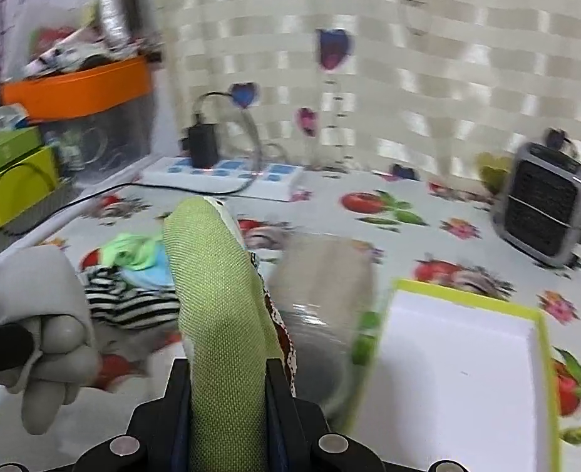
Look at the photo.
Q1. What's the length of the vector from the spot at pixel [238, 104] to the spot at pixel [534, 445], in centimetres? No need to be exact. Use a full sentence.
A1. Measured in 3D, the distance from the spot at pixel [238, 104] to the spot at pixel [534, 445] is 61 cm.

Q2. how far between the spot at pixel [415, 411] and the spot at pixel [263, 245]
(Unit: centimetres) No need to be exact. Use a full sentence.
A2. From the spot at pixel [415, 411] to the spot at pixel [263, 245] it is 26 cm.

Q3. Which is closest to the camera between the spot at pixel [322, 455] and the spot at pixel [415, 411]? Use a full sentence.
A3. Between the spot at pixel [415, 411] and the spot at pixel [322, 455], the nearer to the camera turns out to be the spot at pixel [322, 455].

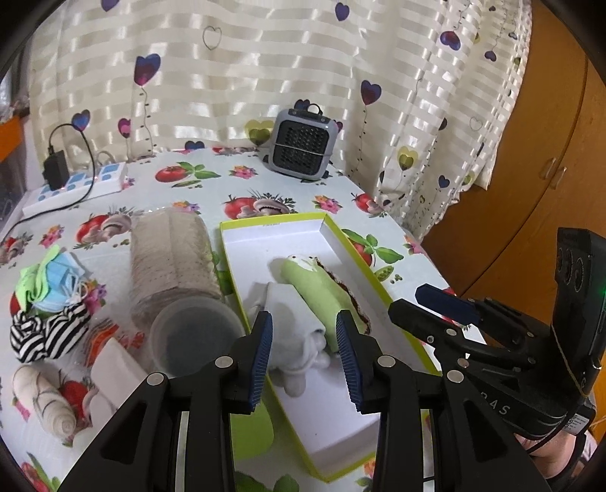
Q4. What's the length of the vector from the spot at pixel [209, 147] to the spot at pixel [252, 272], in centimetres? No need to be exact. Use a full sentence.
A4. Measured in 3D, the distance from the spot at pixel [209, 147] to the spot at pixel [252, 272] is 38 cm.

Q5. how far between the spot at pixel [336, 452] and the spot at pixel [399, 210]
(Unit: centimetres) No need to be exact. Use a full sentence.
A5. From the spot at pixel [336, 452] to the spot at pixel [399, 210] it is 92 cm.

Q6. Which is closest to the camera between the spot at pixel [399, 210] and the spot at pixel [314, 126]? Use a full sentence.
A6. Between the spot at pixel [314, 126] and the spot at pixel [399, 210], the nearer to the camera turns out to be the spot at pixel [314, 126].

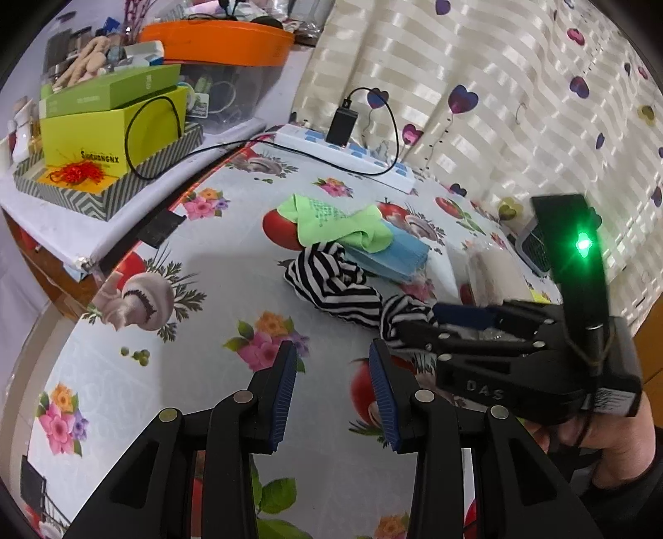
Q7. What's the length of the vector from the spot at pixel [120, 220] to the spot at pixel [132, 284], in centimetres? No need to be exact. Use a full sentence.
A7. Measured in 3D, the distance from the spot at pixel [120, 220] to the spot at pixel [132, 284] is 10 cm.

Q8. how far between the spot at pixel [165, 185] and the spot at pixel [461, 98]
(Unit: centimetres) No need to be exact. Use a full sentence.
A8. From the spot at pixel [165, 185] to the spot at pixel [461, 98] it is 53 cm.

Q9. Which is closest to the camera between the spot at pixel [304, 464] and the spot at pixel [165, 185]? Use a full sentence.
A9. Between the spot at pixel [165, 185] and the spot at pixel [304, 464], the nearer to the camera turns out to be the spot at pixel [304, 464].

